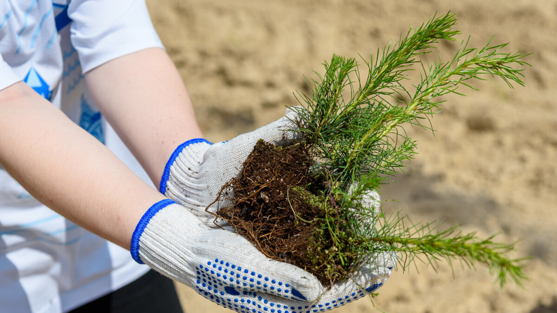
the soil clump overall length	13 cm
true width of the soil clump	8 cm
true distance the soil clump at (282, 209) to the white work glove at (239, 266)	6 cm
